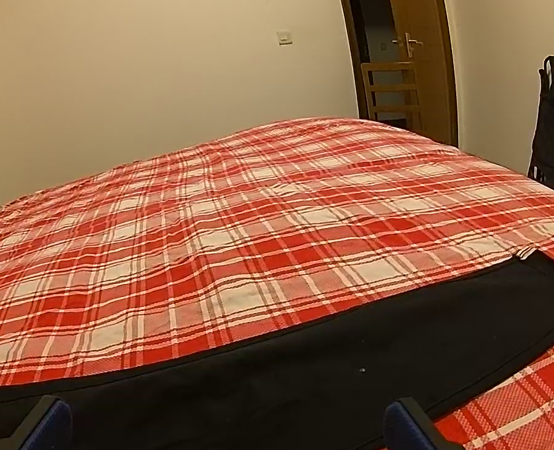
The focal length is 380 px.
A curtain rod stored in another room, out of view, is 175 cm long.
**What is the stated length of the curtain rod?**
175 cm

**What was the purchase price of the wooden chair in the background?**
The price of the chair cannot be determined from the photograph.

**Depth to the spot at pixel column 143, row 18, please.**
about 192.2 cm

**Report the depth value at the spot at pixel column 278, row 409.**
about 26.5 cm

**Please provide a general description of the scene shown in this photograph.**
The photograph shows an indoor room with plain, light-coloured walls, in which a large surface is covered by a plaid fabric in red and white. A long piece of black fabric lies across the covering in the foreground. A wooden chair back and a wooden door are visible in the background.

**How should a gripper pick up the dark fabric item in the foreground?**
Pinch an edge and lift gently.

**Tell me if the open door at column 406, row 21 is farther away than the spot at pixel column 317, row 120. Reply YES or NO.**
YES

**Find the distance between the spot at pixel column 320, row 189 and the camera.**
about 71.7 cm

